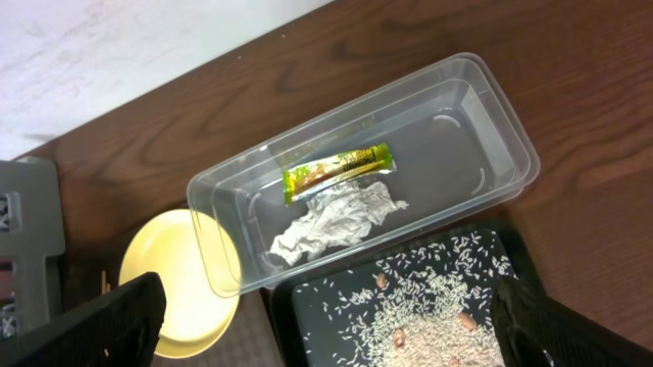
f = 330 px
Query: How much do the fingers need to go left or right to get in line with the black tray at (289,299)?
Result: 4.4 cm to the left
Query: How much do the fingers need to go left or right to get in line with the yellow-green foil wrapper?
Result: 1.0 cm to the left
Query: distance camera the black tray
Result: 40.4 cm
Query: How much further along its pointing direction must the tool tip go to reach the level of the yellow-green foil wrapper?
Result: 29.1 cm
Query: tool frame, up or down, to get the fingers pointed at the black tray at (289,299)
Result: down
